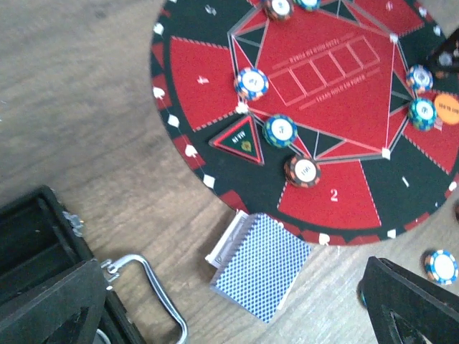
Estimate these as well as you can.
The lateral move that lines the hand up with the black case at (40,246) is eighteen centimetres left.
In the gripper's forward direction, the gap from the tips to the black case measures fourteen centimetres.
